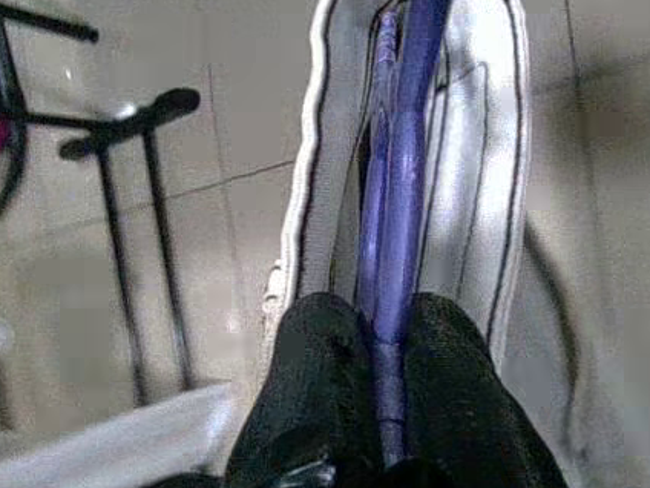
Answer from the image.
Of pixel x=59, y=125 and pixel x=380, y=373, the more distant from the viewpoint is pixel x=59, y=125.
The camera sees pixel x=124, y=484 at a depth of eighty-eight centimetres.
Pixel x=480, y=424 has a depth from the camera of seven centimetres.
